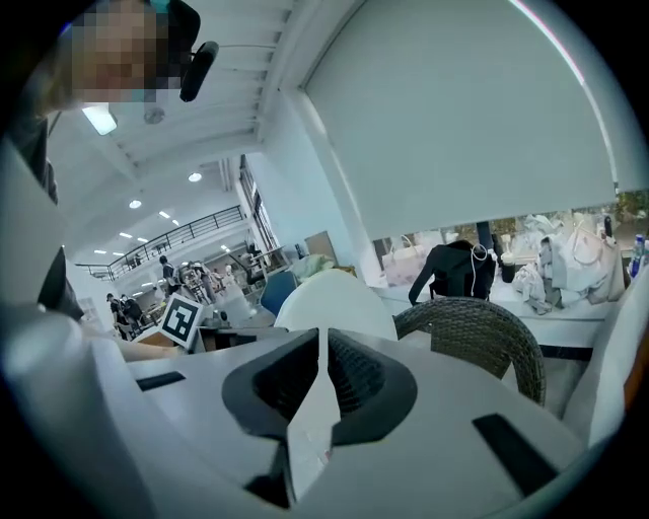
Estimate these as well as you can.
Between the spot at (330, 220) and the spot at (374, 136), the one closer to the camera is the spot at (374, 136).
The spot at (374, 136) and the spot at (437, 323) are 1184 millimeters apart.
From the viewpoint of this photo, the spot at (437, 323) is 401 millimeters away.
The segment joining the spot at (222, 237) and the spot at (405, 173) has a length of 7046 millimeters.
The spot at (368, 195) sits 1183 millimeters from the camera.
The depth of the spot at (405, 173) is 865 millimeters.
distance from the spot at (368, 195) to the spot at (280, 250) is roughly 1537 millimeters
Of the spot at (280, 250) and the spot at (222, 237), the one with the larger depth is the spot at (222, 237).
